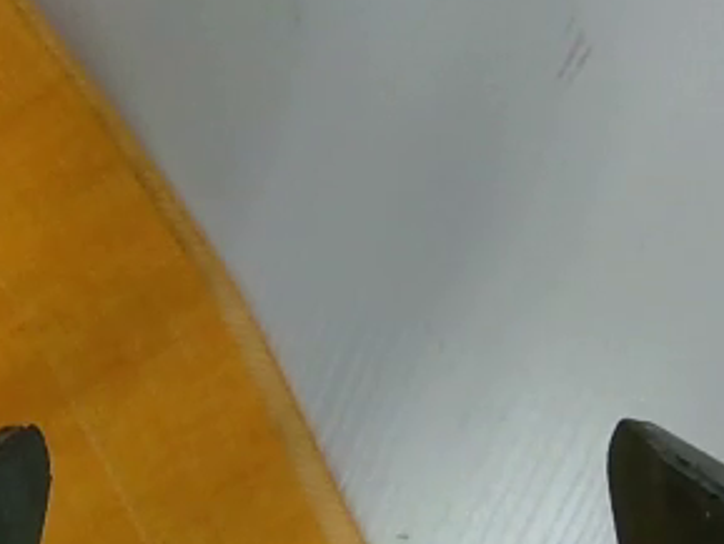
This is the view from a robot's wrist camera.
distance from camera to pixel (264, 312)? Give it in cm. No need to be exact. approximately 27 cm
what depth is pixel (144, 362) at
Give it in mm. approximately 265 mm
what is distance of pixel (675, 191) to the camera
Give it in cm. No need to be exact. approximately 29 cm
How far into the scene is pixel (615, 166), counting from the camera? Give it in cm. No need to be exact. approximately 28 cm
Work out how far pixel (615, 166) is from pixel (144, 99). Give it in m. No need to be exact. approximately 0.13 m
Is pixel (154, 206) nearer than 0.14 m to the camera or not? nope
